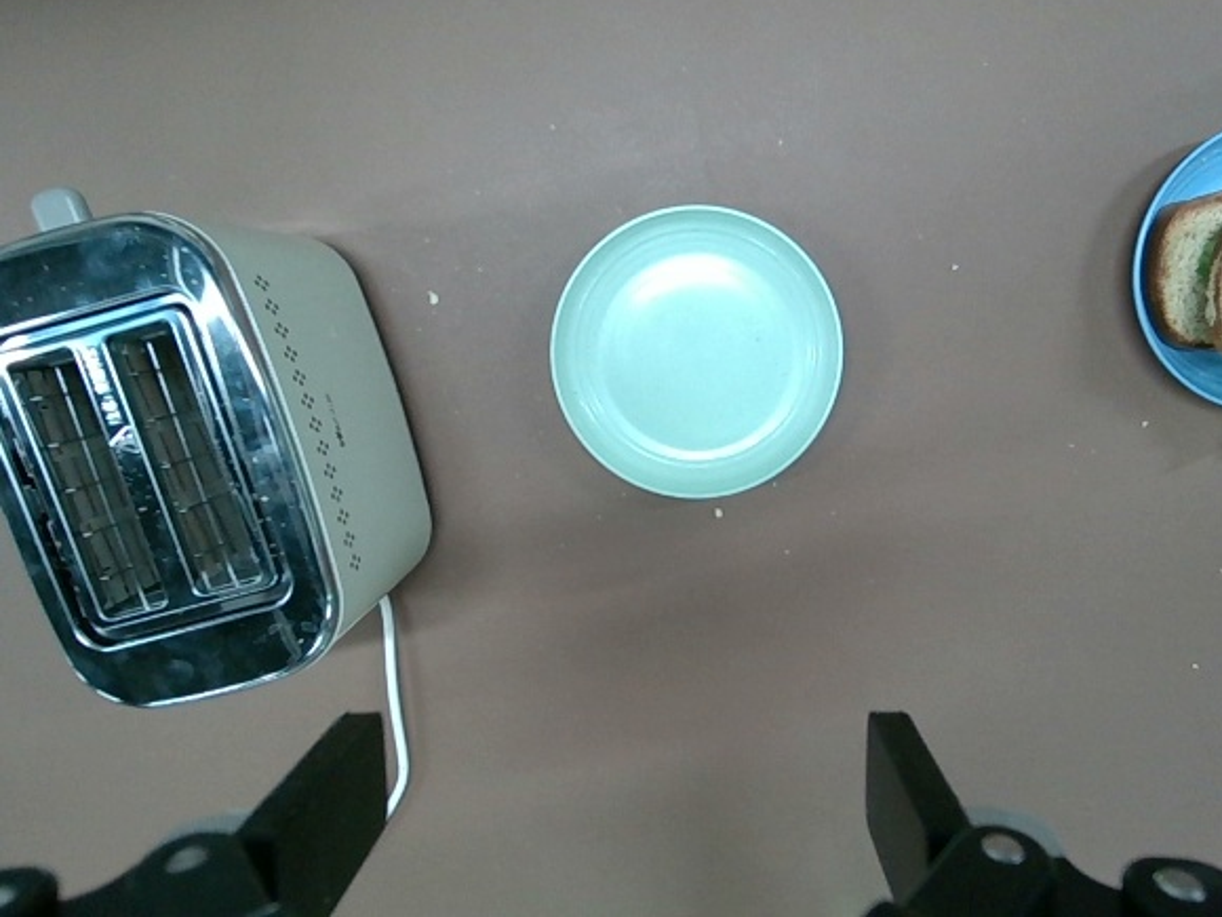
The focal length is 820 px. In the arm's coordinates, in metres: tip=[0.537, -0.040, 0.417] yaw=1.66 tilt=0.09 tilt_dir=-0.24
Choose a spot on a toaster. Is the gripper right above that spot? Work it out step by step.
Toaster: pixel (213, 494)
Where the gripper would land: (684, 405)
Error right in the image ≈ -0.243 m
Error up in the image ≈ -0.017 m
Image right, in the arm's axes = (cos(yaw), sin(yaw)) = (cos(1.66), sin(1.66)) = (-0.089, 0.996)
Image up, in the arm's axes = (-sin(yaw), cos(yaw)) = (-0.996, -0.089)
Move = error right × image right + error up × image up = -0.243 × (-0.089, 0.996) + (-0.017) × (-0.996, -0.089) = (0.039, -0.241) m
Goal = tip + move = (0.537, -0.040) + (0.039, -0.241) = (0.576, -0.281) m
Distance to move = √(0.039² + (-0.241)²) = 0.244 m
Lined up (within 0.02 m)? 0.244 ≥ 0.02, so no
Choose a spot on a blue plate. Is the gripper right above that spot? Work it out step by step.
Blue plate: pixel (696, 327)
Where the gripper would land: (684, 405)
Error right in the image ≈ 0.010 m
Error up in the image ≈ 0.054 m
Image right, in the arm's axes = (cos(yaw), sin(yaw)) = (cos(1.66), sin(1.66)) = (-0.089, 0.996)
Image up, in the arm's axes = (-sin(yaw), cos(yaw)) = (-0.996, -0.089)
Move = error right × image right + error up × image up = 0.010 × (-0.089, 0.996) + 0.054 × (-0.996, -0.089) = (-0.055, 0.005) m
Goal = tip + move = (0.537, -0.040) + (-0.055, 0.005) = (0.482, -0.035) m
Distance to move = √((-0.055)² + 0.005²) = 0.055 m
Lined up (within 0.02 m)? 0.055 ≥ 0.02, so no
